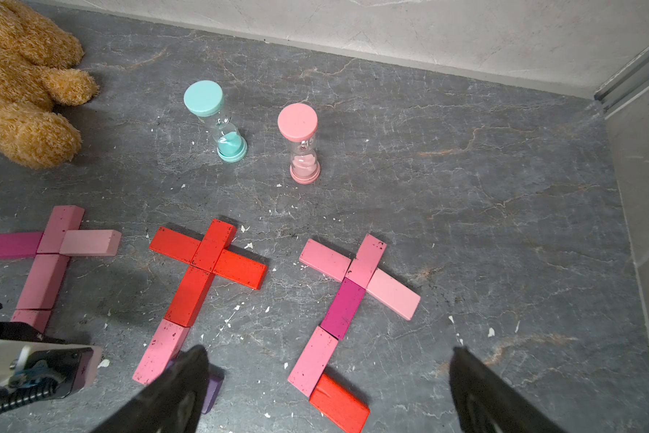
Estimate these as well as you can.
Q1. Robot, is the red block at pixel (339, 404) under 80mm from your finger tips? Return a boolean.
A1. false

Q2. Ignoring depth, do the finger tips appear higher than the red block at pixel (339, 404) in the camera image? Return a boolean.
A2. true

